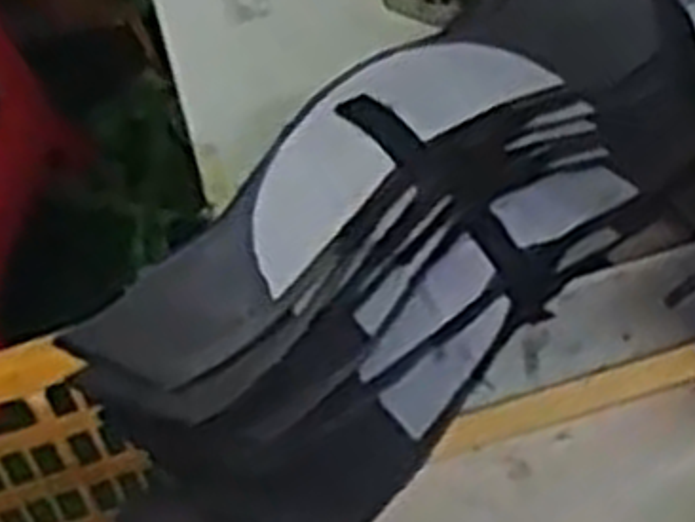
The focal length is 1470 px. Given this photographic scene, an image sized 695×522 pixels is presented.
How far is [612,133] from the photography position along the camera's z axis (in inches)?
26.05

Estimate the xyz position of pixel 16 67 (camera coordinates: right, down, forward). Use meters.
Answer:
(-0.399, -0.233, 1.762)

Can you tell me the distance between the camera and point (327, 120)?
618 millimetres

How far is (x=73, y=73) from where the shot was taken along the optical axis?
182.0cm

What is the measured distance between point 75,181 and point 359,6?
39.34 inches

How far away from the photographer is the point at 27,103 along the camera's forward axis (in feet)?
5.75

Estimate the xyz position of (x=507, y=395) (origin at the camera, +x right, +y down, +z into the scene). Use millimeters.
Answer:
(71, 60, 658)

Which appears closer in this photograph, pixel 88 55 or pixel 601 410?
pixel 601 410

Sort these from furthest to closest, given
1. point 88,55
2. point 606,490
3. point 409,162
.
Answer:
point 88,55, point 606,490, point 409,162

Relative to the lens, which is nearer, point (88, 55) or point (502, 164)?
point (502, 164)

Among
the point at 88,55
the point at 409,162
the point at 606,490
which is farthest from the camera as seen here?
the point at 88,55

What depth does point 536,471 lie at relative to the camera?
676 millimetres

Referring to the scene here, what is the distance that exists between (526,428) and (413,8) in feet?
0.81

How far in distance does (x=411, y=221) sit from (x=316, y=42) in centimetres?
21.9

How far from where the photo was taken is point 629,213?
689 millimetres

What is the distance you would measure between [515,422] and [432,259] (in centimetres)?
11.1

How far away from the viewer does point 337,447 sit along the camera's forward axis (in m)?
0.62

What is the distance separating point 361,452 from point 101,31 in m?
1.33

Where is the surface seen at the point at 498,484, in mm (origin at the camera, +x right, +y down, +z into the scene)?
(68, 101, 674)

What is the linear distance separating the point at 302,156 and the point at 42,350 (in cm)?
38.9

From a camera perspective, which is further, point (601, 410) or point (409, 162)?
point (601, 410)

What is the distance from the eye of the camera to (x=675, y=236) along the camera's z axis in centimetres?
69.8

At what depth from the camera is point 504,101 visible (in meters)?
0.62
